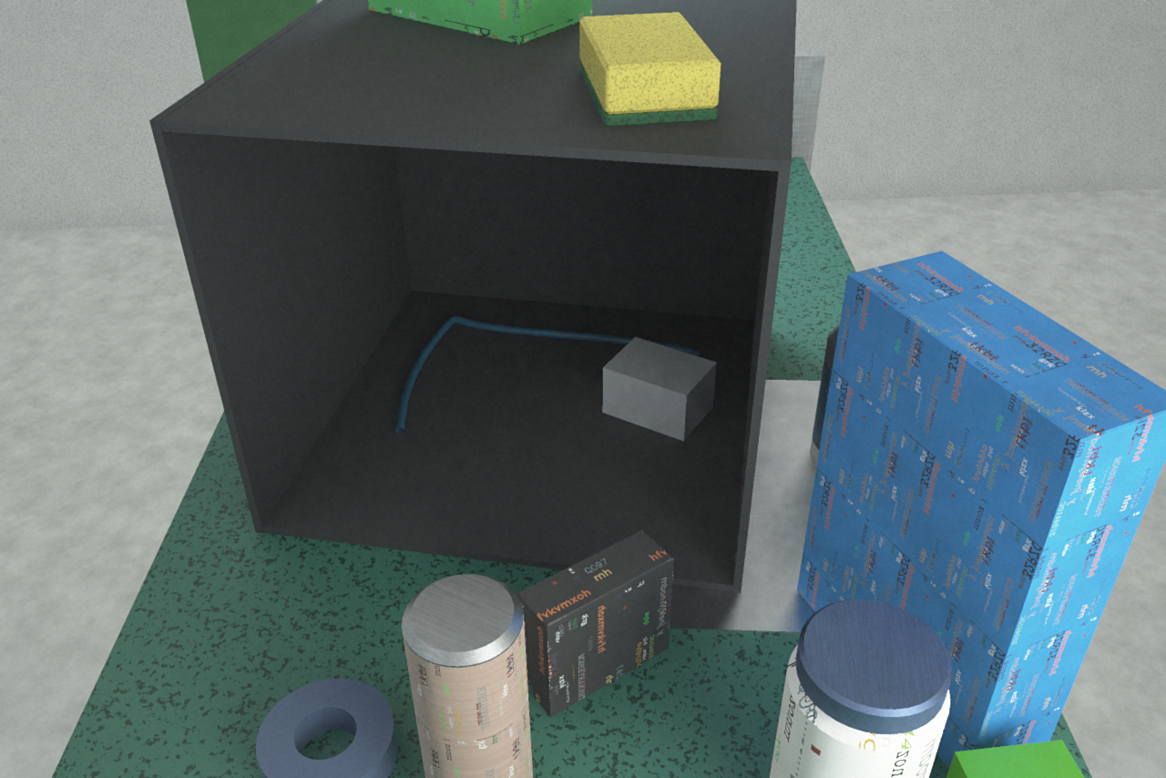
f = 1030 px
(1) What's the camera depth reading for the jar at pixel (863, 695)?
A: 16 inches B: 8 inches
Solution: A
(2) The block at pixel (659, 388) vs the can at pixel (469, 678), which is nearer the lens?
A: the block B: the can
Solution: B
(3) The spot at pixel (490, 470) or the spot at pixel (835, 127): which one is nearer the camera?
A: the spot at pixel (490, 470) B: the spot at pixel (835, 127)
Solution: A
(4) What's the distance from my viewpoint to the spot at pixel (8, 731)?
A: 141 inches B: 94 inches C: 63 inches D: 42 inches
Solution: C
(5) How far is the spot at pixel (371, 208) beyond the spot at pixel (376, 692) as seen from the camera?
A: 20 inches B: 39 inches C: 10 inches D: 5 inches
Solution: C
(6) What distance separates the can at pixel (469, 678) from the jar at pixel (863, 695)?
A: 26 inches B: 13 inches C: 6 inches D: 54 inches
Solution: C
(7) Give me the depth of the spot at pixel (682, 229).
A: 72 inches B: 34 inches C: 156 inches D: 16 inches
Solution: B
